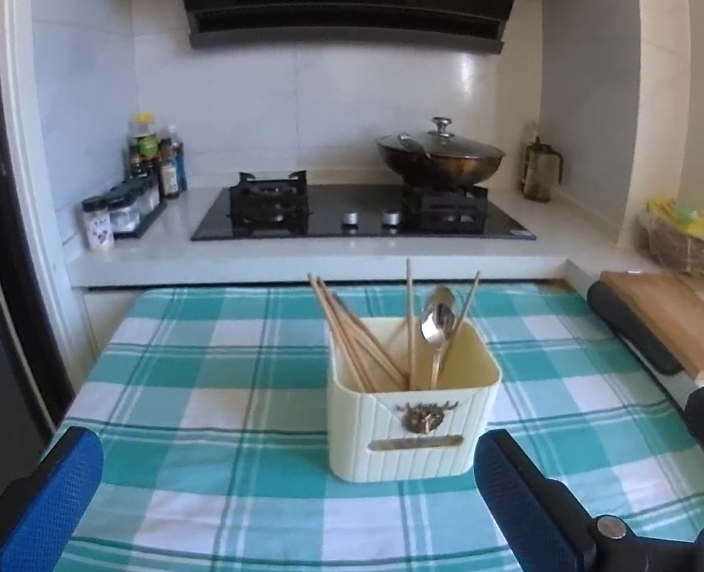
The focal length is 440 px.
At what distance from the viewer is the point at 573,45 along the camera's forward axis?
102.7cm

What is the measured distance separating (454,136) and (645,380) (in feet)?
2.350

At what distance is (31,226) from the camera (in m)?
0.642

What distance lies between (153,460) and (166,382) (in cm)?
14.6

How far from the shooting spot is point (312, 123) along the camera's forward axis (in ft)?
4.100

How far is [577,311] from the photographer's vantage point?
0.776 m

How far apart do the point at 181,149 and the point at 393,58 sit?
0.682 m

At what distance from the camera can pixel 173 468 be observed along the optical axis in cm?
42.1

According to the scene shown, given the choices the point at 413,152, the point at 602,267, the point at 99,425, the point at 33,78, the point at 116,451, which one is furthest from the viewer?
the point at 413,152

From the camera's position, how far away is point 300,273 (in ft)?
2.660

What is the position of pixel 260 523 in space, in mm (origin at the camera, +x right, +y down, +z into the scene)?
(-81, 228, 374)

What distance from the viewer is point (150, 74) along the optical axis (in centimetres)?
110.7

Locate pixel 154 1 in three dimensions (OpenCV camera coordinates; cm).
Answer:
(-54.2, -85.5, 100.8)

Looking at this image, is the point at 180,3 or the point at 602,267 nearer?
the point at 602,267

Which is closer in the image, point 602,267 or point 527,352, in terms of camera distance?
point 527,352

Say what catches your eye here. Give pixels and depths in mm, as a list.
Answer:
- cream holder (412, 405): 381 mm

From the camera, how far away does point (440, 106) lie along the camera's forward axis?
126.9 centimetres

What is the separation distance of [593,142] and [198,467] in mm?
1183
